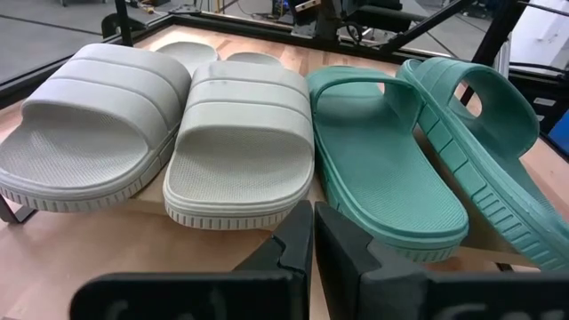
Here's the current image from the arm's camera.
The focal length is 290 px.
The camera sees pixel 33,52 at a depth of 212.3 cm.
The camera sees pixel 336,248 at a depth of 7.3 cm.
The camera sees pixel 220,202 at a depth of 17.2 cm.
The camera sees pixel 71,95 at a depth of 19.0 cm.
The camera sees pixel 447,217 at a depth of 19.9 cm.
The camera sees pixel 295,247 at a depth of 6.8 cm.
